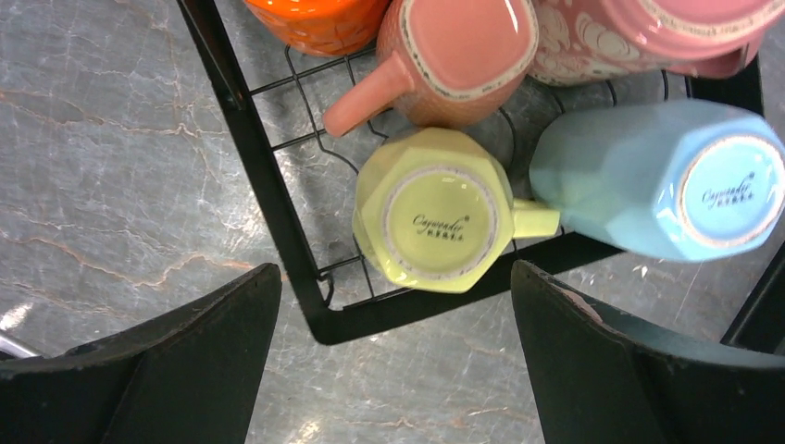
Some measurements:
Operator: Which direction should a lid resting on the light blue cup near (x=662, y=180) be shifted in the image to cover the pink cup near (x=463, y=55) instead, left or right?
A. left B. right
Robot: A. left
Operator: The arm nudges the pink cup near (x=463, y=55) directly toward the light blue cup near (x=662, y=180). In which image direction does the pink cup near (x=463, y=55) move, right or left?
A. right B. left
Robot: A. right
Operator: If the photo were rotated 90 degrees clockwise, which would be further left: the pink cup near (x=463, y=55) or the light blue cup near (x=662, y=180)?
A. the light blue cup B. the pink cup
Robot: A. the light blue cup
